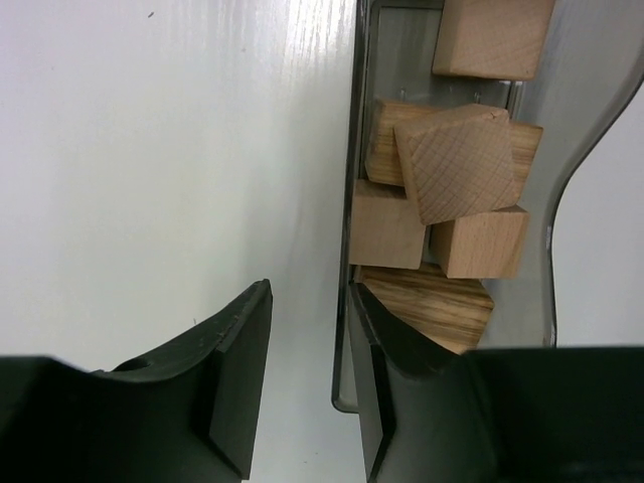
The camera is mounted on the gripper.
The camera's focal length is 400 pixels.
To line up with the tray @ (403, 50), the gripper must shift right.
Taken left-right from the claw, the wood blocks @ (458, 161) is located 5.1 cm to the right.
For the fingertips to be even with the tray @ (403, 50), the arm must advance 8.3 cm.
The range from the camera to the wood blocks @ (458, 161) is 13.0 cm.
